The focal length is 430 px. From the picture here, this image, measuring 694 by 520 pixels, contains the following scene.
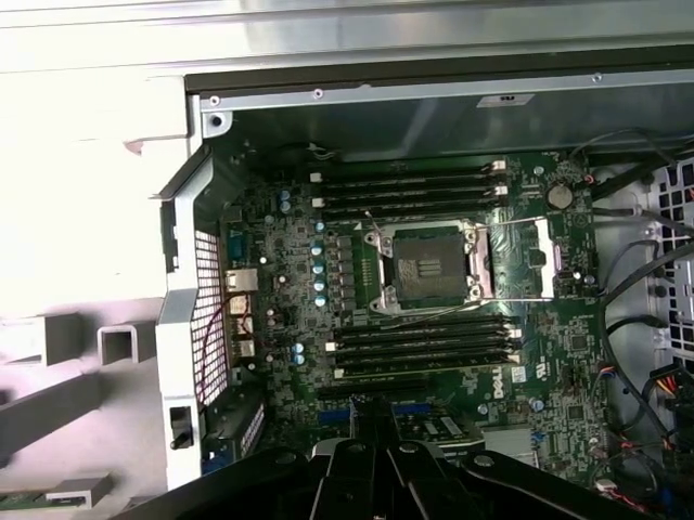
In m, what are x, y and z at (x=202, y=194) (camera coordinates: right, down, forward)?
(-0.075, -0.039, 0.226)

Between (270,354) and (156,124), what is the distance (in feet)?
0.652

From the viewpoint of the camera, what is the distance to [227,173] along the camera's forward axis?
252 millimetres

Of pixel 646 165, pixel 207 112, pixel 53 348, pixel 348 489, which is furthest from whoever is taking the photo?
pixel 646 165

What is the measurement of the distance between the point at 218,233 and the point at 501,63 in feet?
0.718

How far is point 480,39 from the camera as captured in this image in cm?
37.6

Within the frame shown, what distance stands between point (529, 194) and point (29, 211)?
43.0cm

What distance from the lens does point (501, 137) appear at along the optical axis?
1.030 feet

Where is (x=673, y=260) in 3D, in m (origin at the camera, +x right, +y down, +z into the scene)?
(0.246, -0.006, 0.318)

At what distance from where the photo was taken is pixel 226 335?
0.317m

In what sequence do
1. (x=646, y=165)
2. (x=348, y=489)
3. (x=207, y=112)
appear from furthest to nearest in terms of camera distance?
(x=646, y=165)
(x=207, y=112)
(x=348, y=489)

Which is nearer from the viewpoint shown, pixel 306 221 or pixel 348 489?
pixel 348 489

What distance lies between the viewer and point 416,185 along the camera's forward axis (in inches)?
13.99

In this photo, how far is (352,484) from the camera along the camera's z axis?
8.7 cm

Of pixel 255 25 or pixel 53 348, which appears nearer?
pixel 53 348

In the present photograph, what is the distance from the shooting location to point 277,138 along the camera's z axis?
27.1 centimetres

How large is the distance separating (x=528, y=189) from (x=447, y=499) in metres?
0.328

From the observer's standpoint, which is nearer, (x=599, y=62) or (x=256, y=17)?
(x=599, y=62)

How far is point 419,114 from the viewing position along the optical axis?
24.6cm

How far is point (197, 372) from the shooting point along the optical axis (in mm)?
218

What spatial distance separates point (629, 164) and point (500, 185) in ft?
0.444

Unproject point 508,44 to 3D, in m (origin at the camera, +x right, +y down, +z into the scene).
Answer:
(0.144, -0.198, 0.376)

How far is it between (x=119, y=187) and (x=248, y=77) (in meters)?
0.224
